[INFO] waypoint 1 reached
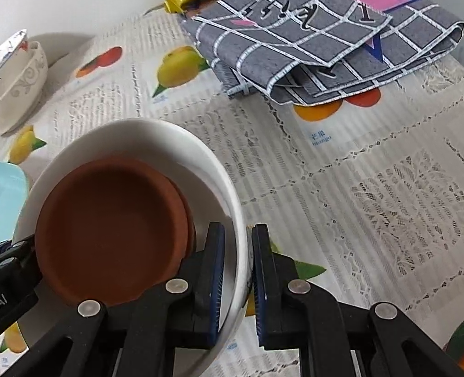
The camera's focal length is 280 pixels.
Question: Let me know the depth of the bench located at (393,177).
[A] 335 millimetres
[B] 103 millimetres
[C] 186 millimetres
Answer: [C] 186 millimetres

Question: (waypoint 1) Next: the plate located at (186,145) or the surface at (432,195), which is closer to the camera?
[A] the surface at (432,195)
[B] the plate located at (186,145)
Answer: [B] the plate located at (186,145)

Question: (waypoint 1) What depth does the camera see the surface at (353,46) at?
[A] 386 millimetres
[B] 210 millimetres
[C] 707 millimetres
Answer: [B] 210 millimetres

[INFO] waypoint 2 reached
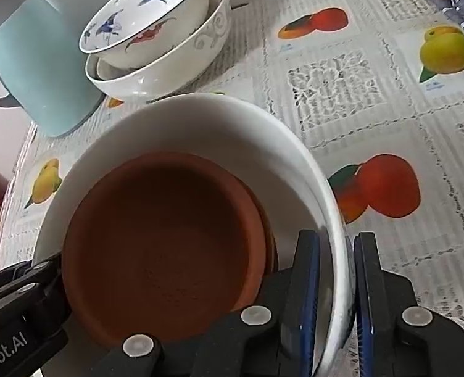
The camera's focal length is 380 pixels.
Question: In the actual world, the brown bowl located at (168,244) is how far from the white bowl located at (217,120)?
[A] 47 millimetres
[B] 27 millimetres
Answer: [A] 47 millimetres

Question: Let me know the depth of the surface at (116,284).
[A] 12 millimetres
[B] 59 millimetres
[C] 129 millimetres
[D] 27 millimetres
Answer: [C] 129 millimetres

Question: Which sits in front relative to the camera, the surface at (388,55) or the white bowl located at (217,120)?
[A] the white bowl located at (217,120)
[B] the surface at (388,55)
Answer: [A] the white bowl located at (217,120)

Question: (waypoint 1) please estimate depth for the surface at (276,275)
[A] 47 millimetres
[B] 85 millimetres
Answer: [B] 85 millimetres

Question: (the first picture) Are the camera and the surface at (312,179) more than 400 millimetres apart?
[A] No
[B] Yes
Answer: [A] No

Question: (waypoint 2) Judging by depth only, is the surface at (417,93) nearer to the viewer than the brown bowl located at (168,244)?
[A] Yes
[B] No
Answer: [B] No

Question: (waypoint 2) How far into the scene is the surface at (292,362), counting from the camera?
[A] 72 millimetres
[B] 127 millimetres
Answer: [A] 72 millimetres

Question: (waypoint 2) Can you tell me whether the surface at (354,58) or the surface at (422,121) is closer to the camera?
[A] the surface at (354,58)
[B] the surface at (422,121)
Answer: [B] the surface at (422,121)

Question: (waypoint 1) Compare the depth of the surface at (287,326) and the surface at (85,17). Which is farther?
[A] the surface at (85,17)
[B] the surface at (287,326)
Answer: [A] the surface at (85,17)

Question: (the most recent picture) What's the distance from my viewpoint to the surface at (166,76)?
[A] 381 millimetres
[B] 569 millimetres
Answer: [A] 381 millimetres

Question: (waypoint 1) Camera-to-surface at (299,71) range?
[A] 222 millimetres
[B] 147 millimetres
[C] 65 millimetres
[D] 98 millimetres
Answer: [A] 222 millimetres

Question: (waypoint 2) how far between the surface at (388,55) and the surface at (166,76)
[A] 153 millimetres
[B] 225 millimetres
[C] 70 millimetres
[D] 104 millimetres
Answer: [B] 225 millimetres

